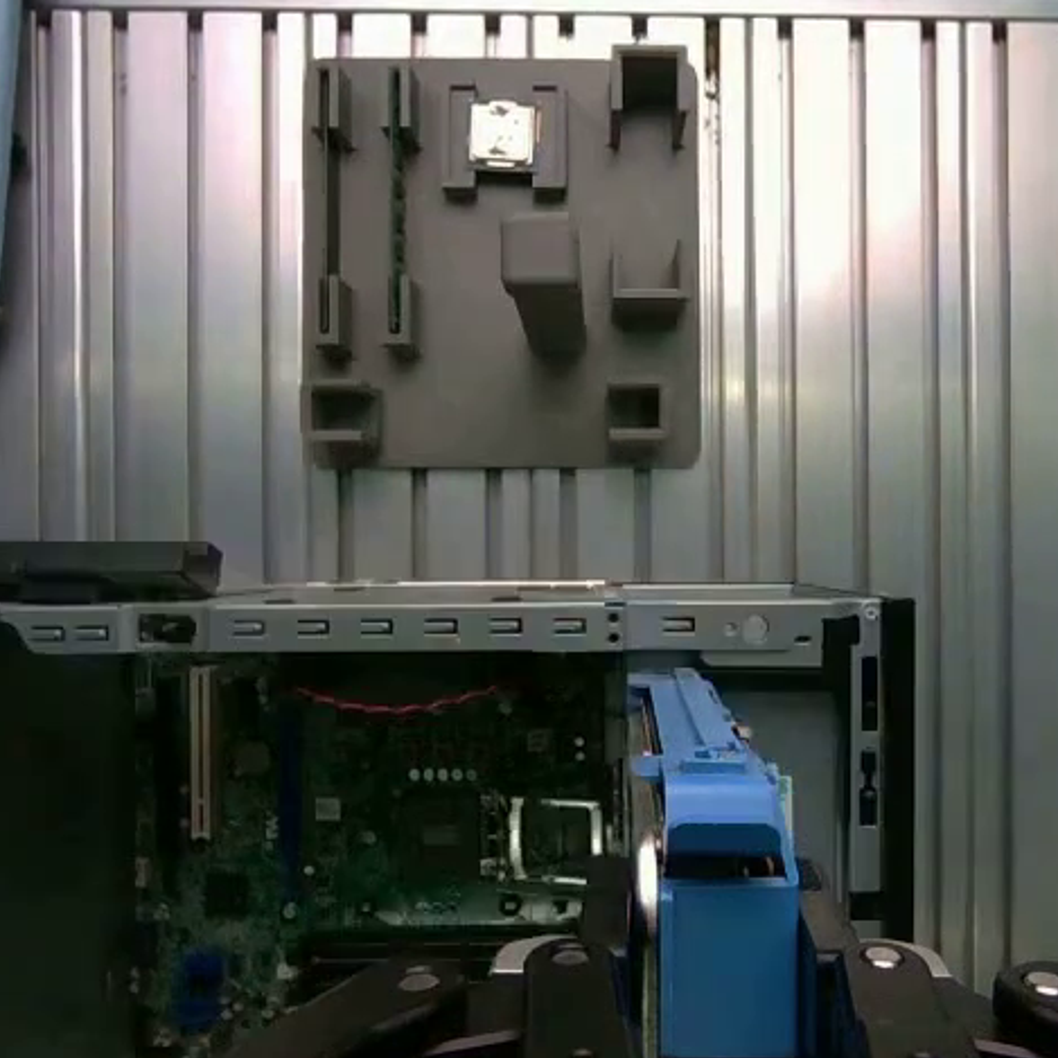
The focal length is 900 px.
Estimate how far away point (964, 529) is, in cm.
48.9
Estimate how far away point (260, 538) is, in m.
0.48
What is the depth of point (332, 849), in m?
0.46
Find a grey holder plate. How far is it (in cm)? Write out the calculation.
Pixel: (483, 292)
Edges: (501, 59), (501, 465)
Apparent size = 465 - 59 = 406 px
True size ≈ 21.6 cm
Depth = focal length * true size / apparent size = 900 * 21.6 / 406 = 47.9 cm
